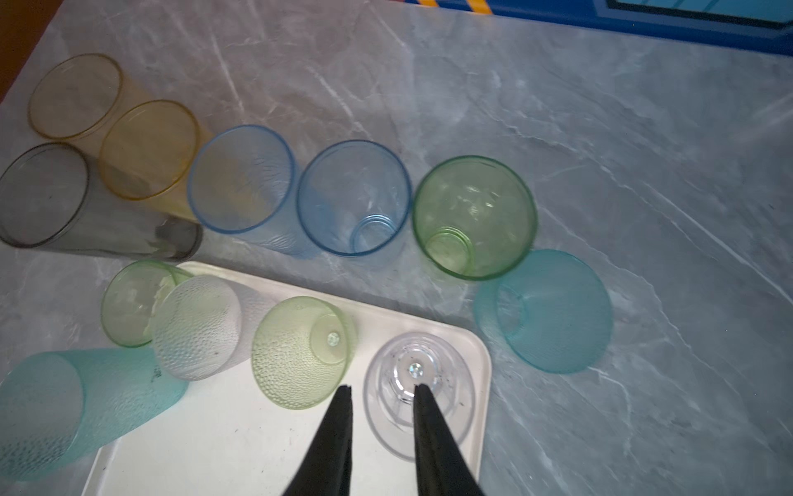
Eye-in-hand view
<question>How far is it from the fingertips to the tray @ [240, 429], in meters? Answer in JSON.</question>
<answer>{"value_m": 0.289}</answer>
